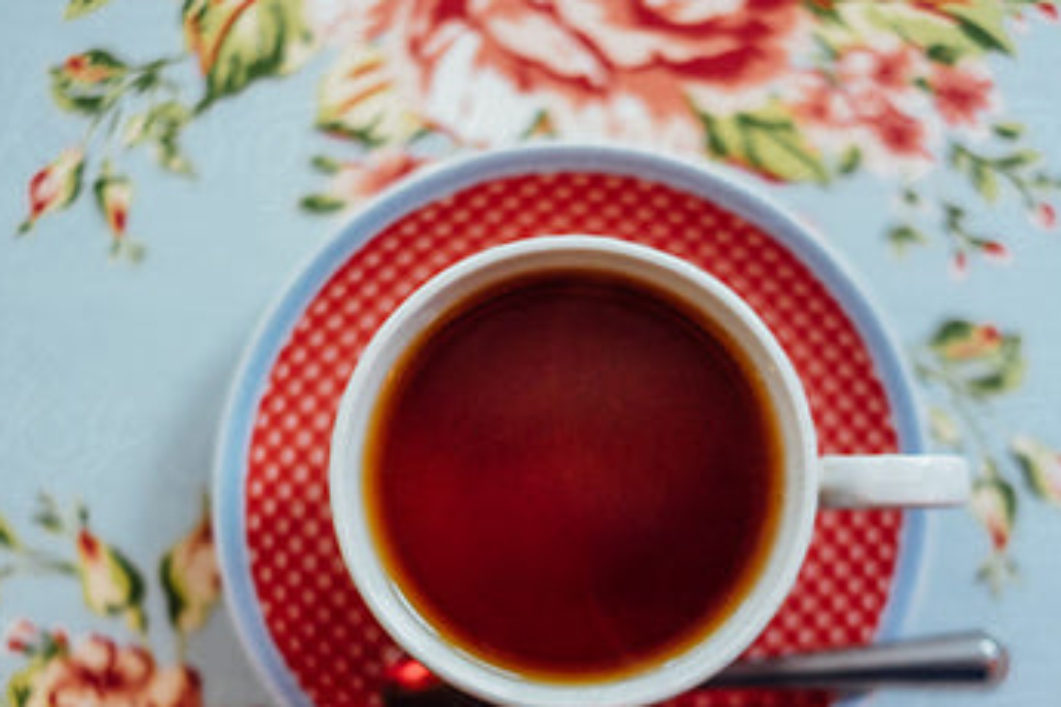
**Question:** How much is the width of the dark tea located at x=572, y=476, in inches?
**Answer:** 3.2 in

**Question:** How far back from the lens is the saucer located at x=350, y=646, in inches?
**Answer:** 15.9 in

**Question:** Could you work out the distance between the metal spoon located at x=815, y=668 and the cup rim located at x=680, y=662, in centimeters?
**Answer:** 3.5 cm

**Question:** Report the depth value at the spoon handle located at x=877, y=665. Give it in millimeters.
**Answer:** 395 mm

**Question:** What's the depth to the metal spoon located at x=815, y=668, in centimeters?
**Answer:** 39.6 cm

